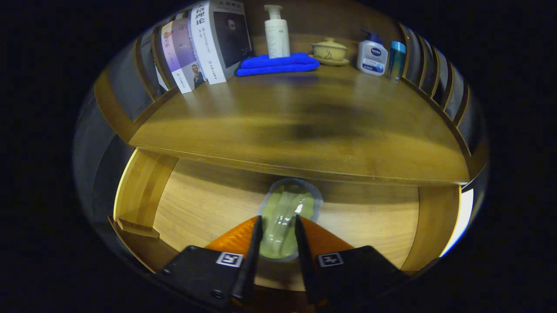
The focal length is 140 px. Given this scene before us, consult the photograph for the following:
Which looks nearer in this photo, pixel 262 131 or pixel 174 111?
pixel 262 131

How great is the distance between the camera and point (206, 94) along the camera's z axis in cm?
15.9

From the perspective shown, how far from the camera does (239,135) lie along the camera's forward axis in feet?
0.334

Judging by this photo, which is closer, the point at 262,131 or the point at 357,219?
the point at 262,131

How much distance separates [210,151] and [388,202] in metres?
0.230

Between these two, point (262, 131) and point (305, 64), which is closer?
point (262, 131)

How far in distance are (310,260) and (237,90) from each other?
0.664 ft

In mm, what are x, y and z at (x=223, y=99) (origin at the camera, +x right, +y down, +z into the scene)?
(-69, -84, 141)

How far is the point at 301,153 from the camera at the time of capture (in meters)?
0.088

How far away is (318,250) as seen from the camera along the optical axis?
2.85 inches

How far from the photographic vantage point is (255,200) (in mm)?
184

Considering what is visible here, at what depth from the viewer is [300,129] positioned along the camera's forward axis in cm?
10.1

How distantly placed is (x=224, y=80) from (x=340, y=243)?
26.7cm

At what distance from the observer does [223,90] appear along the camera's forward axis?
15.8 centimetres

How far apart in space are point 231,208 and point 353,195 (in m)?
0.168

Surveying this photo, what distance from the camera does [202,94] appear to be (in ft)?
0.537

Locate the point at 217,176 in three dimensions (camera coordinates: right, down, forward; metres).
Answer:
(-0.101, 0.026, 0.209)

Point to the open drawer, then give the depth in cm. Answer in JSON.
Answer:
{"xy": [204, 204], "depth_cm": 18.4}
